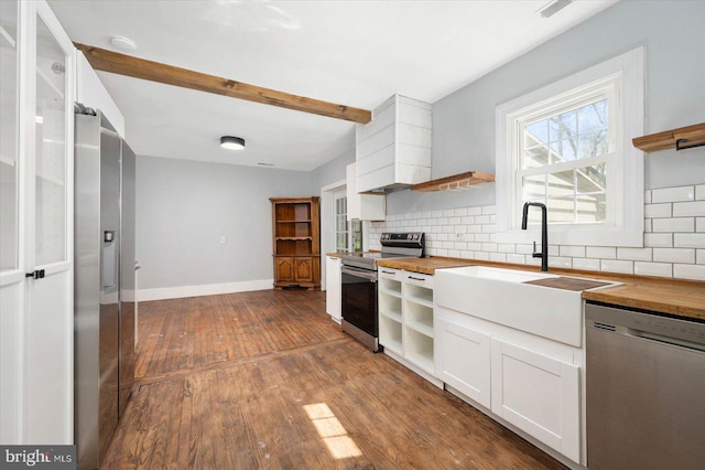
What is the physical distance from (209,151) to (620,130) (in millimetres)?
5242

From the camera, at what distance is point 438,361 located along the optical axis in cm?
216

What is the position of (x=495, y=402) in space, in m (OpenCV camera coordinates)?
(0.86, 1.00, 1.73)

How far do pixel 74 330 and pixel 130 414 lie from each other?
86 centimetres

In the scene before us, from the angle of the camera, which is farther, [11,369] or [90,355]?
[90,355]

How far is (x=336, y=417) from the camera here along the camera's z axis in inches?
74.1

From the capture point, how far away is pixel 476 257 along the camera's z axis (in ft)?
8.71

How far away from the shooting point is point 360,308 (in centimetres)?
308

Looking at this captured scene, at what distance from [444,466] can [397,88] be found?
3.01m

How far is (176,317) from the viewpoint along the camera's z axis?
4172 mm

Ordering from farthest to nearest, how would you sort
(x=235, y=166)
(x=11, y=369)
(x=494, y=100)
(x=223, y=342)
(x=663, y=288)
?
(x=235, y=166) > (x=223, y=342) > (x=494, y=100) > (x=663, y=288) > (x=11, y=369)

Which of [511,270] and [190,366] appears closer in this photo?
[511,270]

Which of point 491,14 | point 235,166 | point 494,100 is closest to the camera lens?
point 491,14

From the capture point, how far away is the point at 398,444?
1.64 m

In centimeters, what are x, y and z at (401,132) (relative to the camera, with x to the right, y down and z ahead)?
(52, -108, 305)

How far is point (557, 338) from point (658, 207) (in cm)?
99

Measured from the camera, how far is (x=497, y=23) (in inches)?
77.9

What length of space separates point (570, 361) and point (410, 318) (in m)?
1.29

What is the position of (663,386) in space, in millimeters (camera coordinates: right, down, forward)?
(1189, 579, 1101)

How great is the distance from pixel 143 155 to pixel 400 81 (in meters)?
4.80

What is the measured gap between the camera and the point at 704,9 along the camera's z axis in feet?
4.82

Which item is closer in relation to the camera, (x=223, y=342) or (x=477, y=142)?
(x=477, y=142)

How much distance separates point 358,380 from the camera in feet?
7.73
